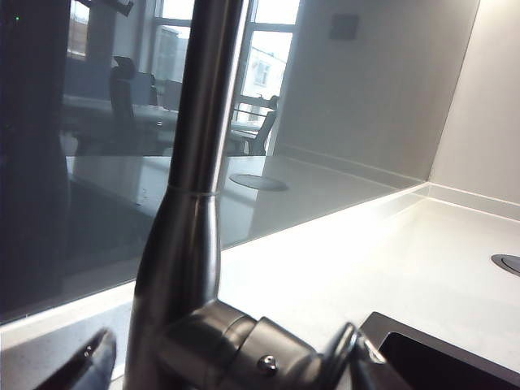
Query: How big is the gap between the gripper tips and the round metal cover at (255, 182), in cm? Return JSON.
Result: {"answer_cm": 28.0}
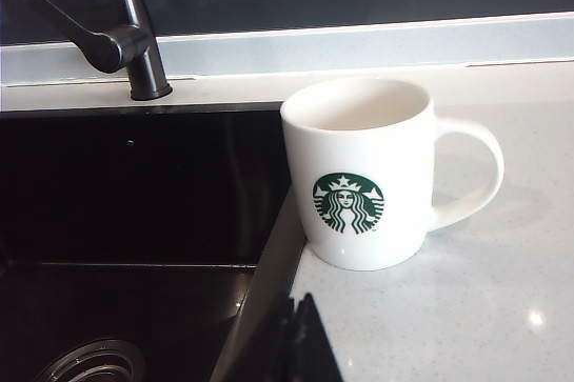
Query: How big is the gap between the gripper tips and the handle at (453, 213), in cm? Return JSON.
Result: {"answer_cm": 21.6}
